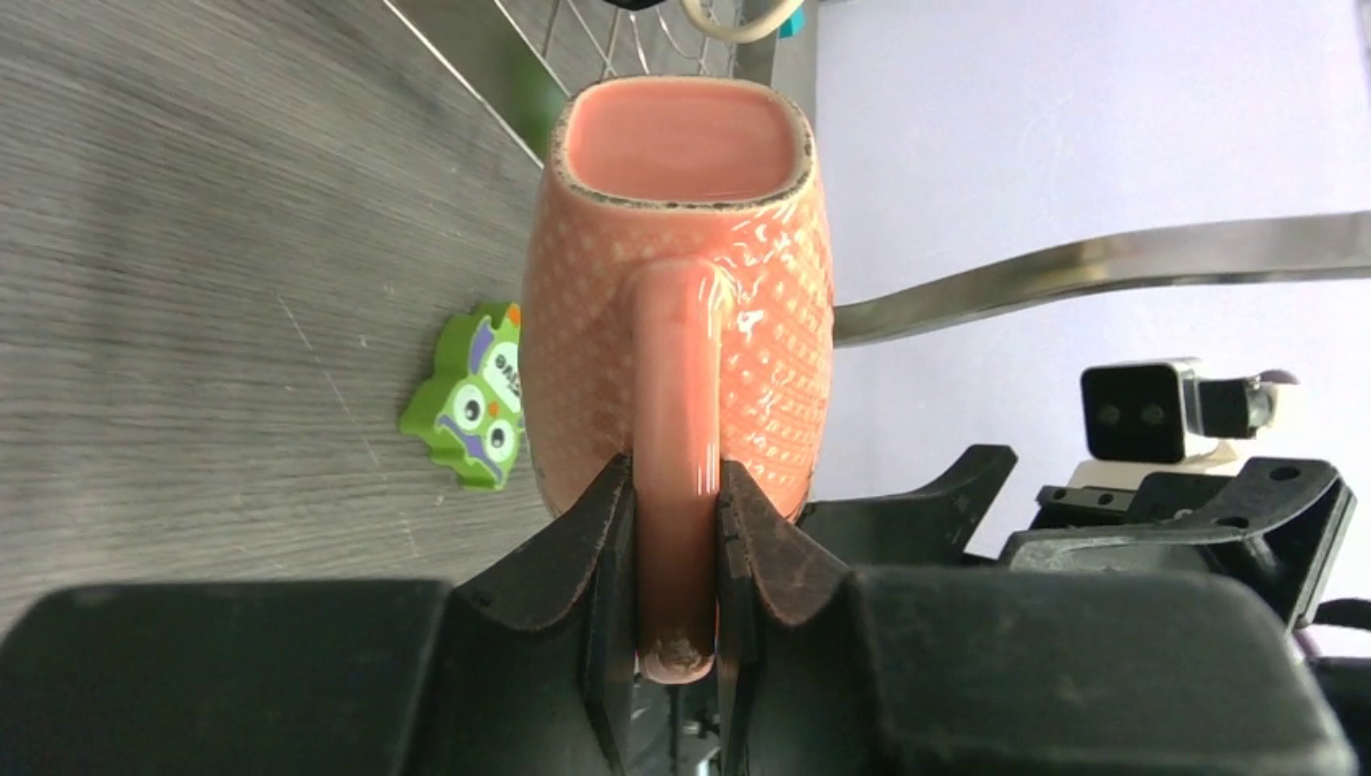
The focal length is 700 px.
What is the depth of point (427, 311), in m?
0.274
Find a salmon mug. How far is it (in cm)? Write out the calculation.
Position in the image: (678, 282)
Edge pixels: (675, 78), (675, 683)
Size in pixels = 683 - 78 = 605 px
True size ≈ 11.0 cm
Depth = focal length × true size / size in pixels = 700 × 11.0 / 605 = 12.7 cm
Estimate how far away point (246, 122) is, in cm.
20.7
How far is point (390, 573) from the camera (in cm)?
25.7
